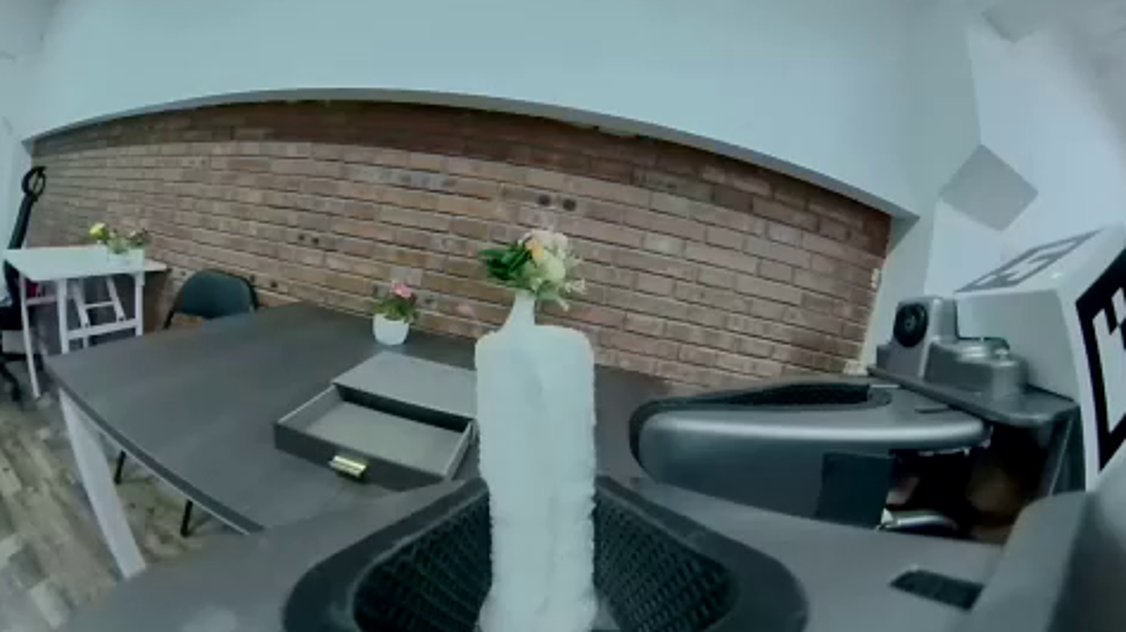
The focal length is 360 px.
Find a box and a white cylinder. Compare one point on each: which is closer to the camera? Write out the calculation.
Box: pixel (376, 424), depth ≈ 51.0 cm
White cylinder: pixel (538, 483), depth ≈ 9.6 cm
Comparison: 9.6 < 51.0
Closer: white cylinder
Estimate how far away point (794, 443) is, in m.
0.081
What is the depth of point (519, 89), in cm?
83.3
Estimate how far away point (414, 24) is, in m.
0.833
